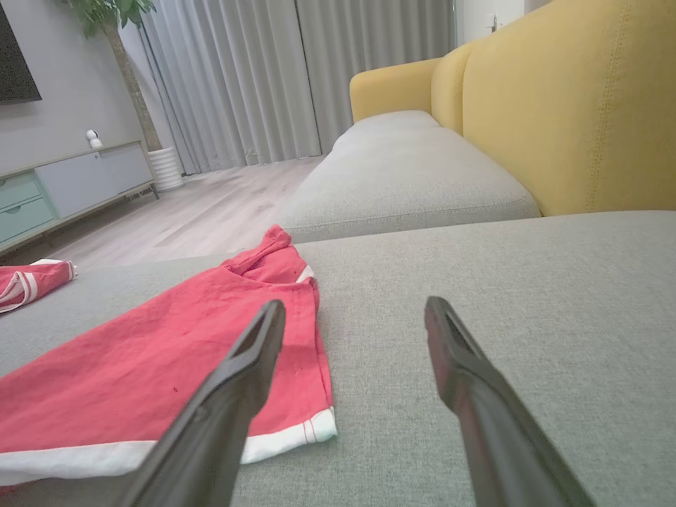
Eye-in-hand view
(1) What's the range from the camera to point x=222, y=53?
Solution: The camera is 364 cm from point x=222, y=53.
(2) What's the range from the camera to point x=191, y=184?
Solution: The camera is 360 cm from point x=191, y=184.
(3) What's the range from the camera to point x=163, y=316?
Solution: The camera is 28 cm from point x=163, y=316.
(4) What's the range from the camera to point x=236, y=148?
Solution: The camera is 404 cm from point x=236, y=148.
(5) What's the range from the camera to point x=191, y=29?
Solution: The camera is 357 cm from point x=191, y=29.
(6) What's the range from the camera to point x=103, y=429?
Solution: The camera is 20 cm from point x=103, y=429.
